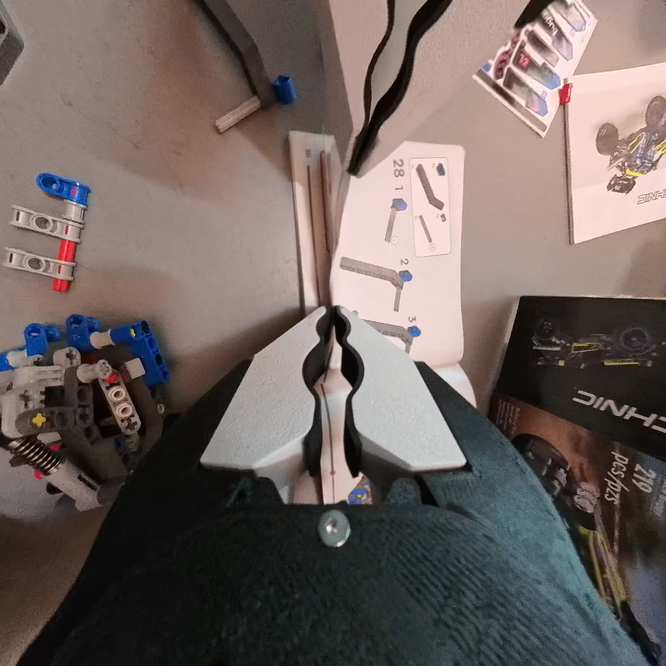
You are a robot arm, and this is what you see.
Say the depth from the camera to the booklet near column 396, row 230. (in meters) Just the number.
0.166

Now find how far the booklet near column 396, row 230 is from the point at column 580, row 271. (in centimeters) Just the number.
15.4

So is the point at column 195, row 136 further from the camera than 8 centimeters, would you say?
Yes

